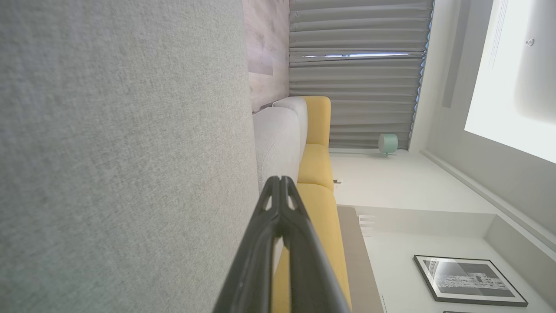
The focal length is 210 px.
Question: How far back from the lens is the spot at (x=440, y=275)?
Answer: 152.6 centimetres

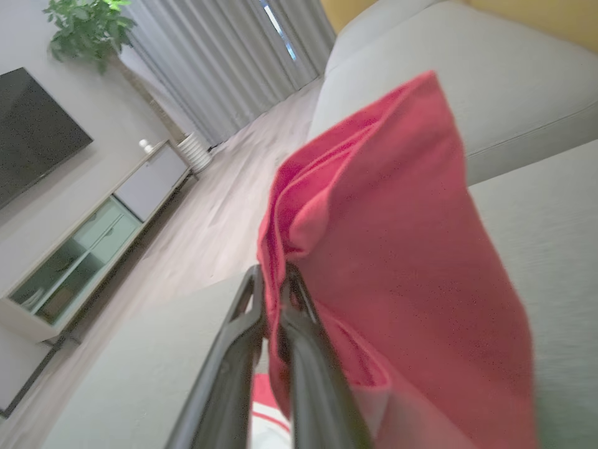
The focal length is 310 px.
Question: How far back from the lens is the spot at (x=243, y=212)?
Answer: 175.3 centimetres

